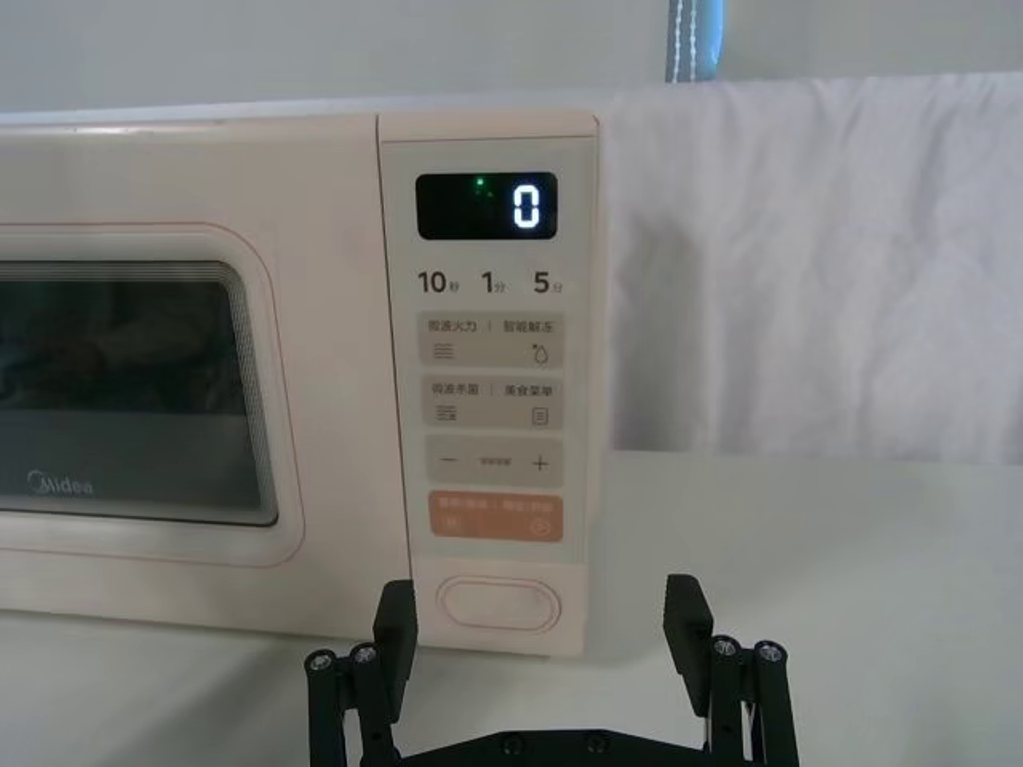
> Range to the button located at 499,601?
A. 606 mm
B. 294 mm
B. 294 mm
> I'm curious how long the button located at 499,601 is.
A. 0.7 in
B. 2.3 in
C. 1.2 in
B. 2.3 in
